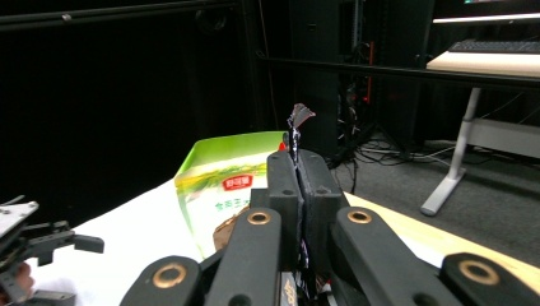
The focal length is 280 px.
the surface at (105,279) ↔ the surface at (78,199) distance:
93 cm
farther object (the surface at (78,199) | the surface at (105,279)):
the surface at (78,199)
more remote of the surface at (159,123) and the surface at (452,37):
the surface at (452,37)
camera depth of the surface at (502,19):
128 cm
